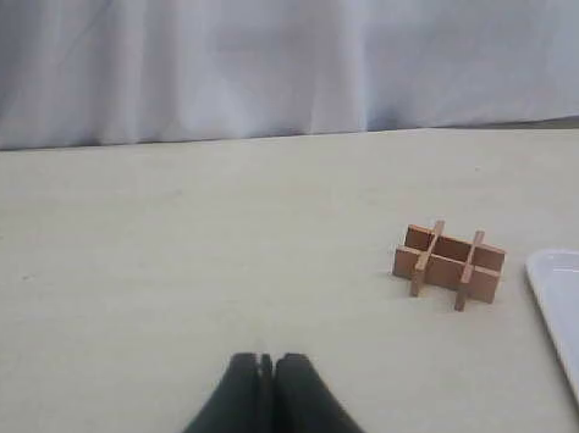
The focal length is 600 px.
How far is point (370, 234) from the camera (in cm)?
49.9
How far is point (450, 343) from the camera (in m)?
0.389
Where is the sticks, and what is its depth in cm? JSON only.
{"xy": [446, 272], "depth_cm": 44.3}
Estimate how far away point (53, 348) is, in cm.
38.4
